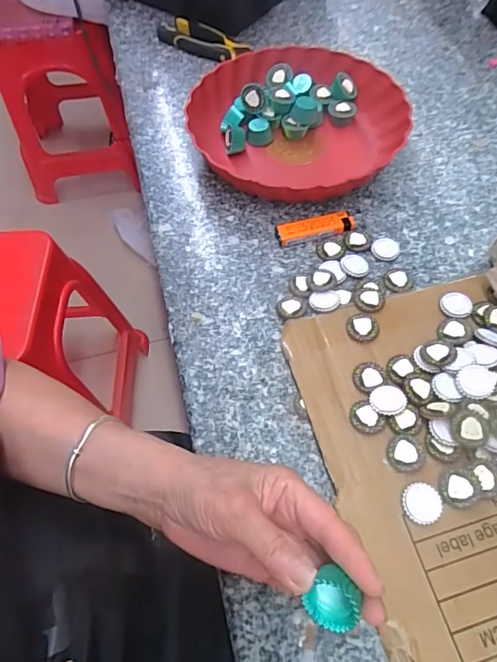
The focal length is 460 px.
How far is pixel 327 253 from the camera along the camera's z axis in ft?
1.51

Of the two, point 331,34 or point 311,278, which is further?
point 331,34

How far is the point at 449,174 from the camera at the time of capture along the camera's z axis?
514mm

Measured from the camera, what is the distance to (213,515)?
0.26m

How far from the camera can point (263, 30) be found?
2.216 feet

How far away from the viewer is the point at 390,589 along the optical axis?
1.013 ft

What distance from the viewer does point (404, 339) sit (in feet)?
1.31

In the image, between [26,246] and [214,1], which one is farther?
[26,246]

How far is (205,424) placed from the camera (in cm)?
38.1

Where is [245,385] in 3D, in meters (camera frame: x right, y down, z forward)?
(-0.002, 0.047, 0.397)

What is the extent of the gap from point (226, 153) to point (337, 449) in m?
0.37

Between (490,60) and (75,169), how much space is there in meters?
1.24

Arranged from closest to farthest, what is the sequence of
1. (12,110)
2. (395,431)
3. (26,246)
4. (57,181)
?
(395,431) < (26,246) < (12,110) < (57,181)

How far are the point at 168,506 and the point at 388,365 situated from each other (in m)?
0.21

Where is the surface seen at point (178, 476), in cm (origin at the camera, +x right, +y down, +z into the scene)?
(-4.3, 9.0, 28.5)

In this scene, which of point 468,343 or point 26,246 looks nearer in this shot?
point 468,343

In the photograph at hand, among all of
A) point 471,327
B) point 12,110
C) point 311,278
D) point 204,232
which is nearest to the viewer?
point 471,327

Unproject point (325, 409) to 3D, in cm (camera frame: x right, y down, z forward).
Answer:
(6.3, 6.4, 37.0)

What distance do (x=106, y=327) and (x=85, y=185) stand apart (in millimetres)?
575

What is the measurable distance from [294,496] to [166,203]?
0.36 metres

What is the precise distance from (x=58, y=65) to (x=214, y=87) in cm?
94.5

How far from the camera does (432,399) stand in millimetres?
363

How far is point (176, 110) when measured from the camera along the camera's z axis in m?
0.60
